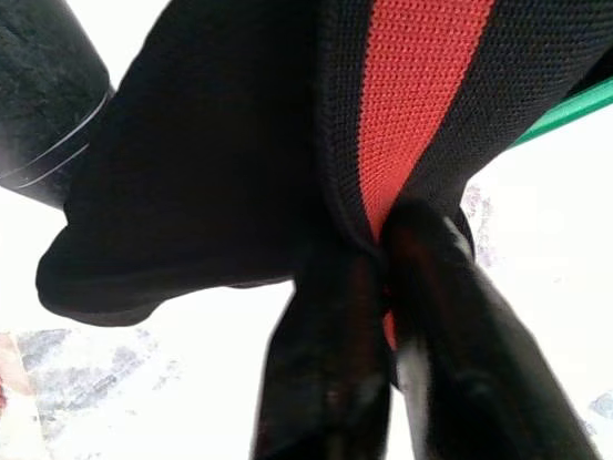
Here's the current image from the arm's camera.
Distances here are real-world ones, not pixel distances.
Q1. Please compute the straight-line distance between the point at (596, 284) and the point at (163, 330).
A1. 88.7 centimeters

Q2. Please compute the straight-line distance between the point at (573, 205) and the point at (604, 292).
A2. 20.7 centimeters

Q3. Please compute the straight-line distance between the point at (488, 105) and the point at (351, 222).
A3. 2.7 centimeters

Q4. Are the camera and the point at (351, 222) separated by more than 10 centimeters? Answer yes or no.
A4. No

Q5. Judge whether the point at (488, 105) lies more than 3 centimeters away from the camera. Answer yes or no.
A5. Yes

